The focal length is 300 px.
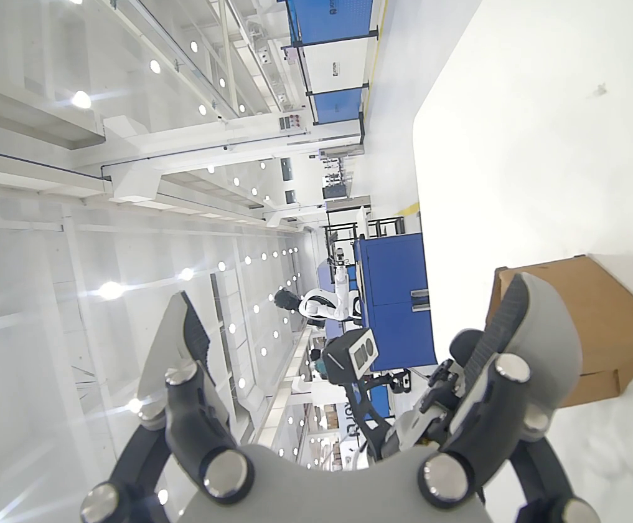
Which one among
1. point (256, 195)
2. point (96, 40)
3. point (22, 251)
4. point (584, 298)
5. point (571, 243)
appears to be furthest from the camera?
point (256, 195)

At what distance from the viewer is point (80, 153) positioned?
3727mm

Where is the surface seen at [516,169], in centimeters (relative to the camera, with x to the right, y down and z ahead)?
(22.3, -10.2, 32.5)

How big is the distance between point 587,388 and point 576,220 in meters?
0.139

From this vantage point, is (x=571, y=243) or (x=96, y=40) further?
(x=96, y=40)

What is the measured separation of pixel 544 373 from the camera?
2.93 inches

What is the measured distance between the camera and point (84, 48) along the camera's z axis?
3.259 m

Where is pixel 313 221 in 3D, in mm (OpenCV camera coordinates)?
(-27, -802, 6017)

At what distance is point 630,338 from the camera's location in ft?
0.579

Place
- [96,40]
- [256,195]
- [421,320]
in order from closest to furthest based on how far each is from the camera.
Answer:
[421,320]
[96,40]
[256,195]

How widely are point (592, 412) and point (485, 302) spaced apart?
7.94 inches

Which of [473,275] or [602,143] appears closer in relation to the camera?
[602,143]

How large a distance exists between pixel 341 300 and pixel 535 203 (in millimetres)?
1880

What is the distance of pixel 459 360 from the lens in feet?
0.799

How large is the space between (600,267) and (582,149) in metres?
0.098

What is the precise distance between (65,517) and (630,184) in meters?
4.577

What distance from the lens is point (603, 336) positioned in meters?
0.183

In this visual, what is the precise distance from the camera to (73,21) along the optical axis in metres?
3.129

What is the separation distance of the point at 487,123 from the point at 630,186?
0.217 meters

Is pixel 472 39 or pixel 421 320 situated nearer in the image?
pixel 472 39

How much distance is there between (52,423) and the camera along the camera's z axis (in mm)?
2837

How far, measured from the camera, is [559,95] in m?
0.249

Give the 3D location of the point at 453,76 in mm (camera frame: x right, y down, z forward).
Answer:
(213, -286, 456)
